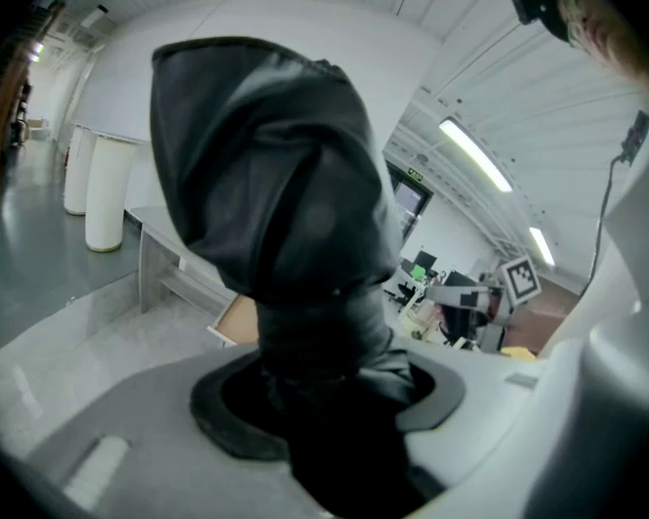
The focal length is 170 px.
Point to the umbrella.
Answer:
(276, 206)

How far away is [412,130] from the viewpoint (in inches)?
85.51

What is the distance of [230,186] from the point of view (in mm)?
62

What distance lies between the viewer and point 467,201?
3397 mm

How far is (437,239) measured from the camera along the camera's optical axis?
4.08 m

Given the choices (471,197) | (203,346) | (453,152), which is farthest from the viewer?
(471,197)

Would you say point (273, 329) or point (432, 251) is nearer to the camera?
point (273, 329)

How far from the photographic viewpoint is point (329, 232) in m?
0.07

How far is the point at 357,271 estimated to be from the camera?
0.07 m

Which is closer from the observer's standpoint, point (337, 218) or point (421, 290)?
point (337, 218)

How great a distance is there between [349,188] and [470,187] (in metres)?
4.08

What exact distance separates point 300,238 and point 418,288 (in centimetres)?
341.5

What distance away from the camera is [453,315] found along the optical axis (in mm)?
246

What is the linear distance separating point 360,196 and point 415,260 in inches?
169.98

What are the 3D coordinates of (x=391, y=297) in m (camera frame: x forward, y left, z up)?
(4.338, -1.822, -1.031)

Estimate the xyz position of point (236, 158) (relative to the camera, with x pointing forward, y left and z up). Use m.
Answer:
(0.060, 0.038, 0.043)

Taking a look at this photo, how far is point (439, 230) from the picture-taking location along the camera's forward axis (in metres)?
4.02

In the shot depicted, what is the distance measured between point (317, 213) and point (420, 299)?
388.6 cm
